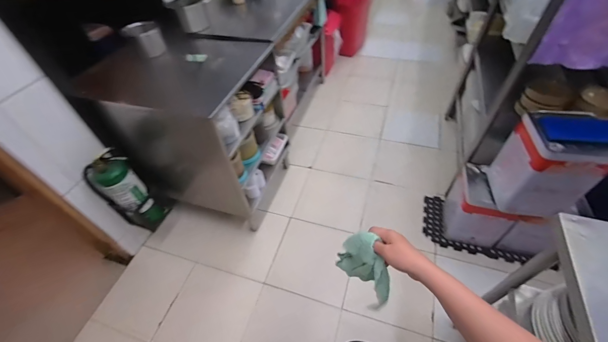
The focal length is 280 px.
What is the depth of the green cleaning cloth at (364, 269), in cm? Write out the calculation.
Edge pixels: (369, 231), (369, 308)
Physical size ≈ 14.8 cm
Size in pixels = 308 − 231 = 77 px
Depth = focal length × physical size ÷ size in pixels = 280 × 14.8 ÷ 77 = 53.8 cm
